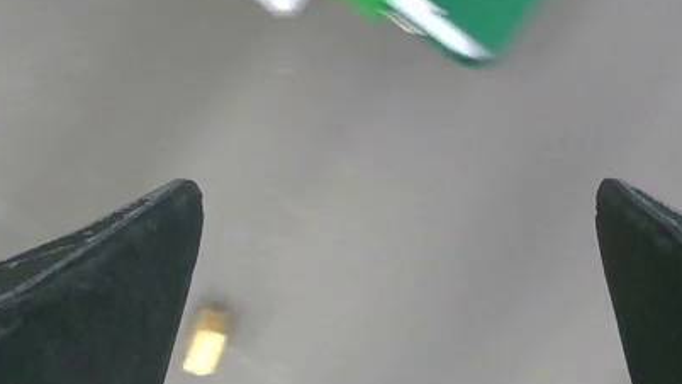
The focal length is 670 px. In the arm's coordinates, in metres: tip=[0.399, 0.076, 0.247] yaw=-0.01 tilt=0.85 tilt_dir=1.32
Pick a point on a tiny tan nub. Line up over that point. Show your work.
Tiny tan nub: at (207, 335)
Going straight down, the gripper lands at: (292, 115)
Error right in the image ≈ -0.046 m
Error up in the image ≈ -0.110 m
Image right, in the arm's axes = (cos(yaw), sin(yaw)) = (cos(-0.01), sin(-0.01)) = (1.000, -0.010)
Image up, in the arm's axes = (-sin(yaw), cos(yaw)) = (0.010, 1.000)
Move = error right * image right + error up * image up = -0.046 * (1.000, -0.010) + (-0.110) * (0.010, 1.000) = (-0.047, -0.110) m
Goal = tip + move = (0.399, 0.076) + (-0.047, -0.110) = (0.352, -0.034) m
Distance to move = sqrt((-0.047)^2 + (-0.110)^2) = 0.120 m
Already lined up (within 0.02 m)? 0.120 >= 0.02, so no
